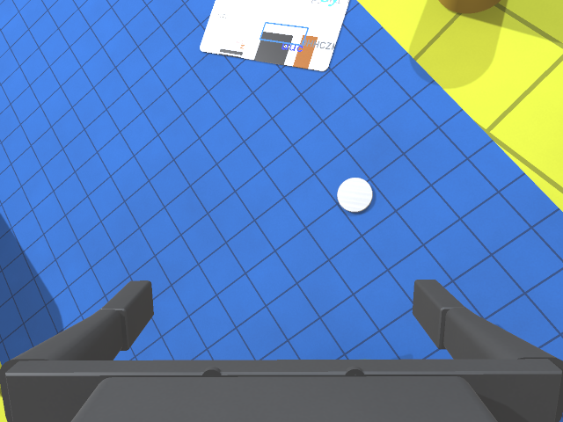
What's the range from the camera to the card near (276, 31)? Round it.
23 centimeters
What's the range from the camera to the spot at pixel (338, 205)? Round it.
20 centimeters
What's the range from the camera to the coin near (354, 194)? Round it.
20 centimeters
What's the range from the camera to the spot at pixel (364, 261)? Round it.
19 centimeters
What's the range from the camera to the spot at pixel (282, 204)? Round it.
21 centimeters
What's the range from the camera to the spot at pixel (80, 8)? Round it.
28 centimeters
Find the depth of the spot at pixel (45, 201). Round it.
26 centimeters
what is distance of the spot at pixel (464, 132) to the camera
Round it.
19 centimeters
